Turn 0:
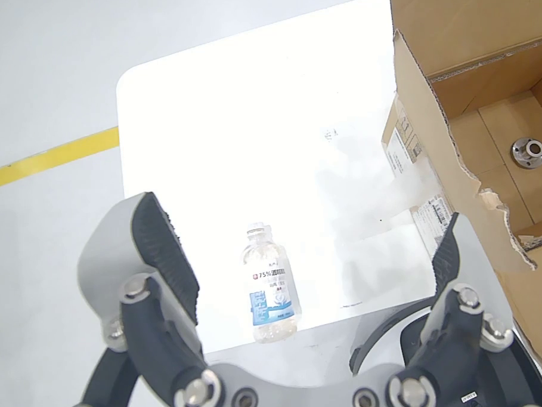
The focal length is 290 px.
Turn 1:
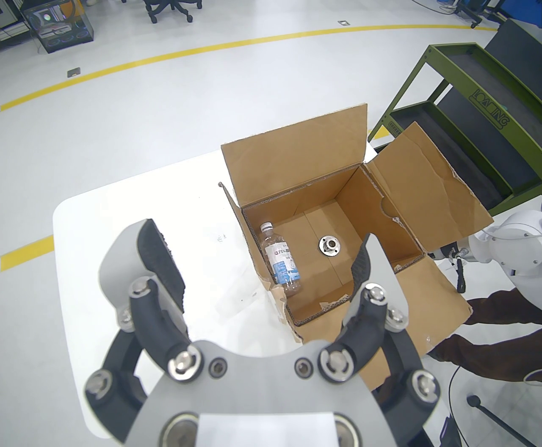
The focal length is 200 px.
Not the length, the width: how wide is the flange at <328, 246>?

roughly 2.3 inches

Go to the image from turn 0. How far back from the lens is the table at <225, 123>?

About 19.6 inches from the camera.

